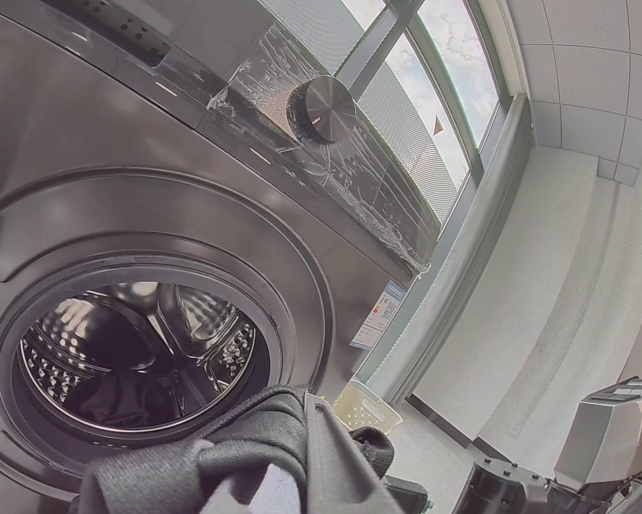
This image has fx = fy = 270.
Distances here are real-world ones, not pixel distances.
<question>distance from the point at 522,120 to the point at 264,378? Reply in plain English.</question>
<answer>270.6 centimetres</answer>
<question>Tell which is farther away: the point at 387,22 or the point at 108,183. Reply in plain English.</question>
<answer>The point at 387,22 is the farther one.</answer>
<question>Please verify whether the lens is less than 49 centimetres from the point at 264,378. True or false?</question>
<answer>True</answer>
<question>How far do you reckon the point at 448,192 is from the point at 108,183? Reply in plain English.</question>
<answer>~214.1 centimetres</answer>
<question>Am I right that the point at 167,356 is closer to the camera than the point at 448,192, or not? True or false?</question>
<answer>True</answer>
